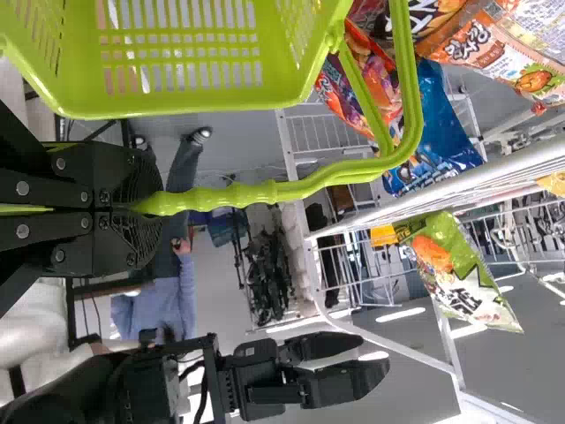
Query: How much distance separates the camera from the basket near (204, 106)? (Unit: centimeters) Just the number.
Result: 29.8
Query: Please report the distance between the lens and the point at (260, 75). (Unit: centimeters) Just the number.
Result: 31.8
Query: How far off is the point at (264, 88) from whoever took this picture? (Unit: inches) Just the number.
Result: 12.4
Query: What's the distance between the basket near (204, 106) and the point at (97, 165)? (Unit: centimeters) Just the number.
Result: 16.7
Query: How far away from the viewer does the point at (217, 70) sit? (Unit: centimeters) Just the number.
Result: 31.9
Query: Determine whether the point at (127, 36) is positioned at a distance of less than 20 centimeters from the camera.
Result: no
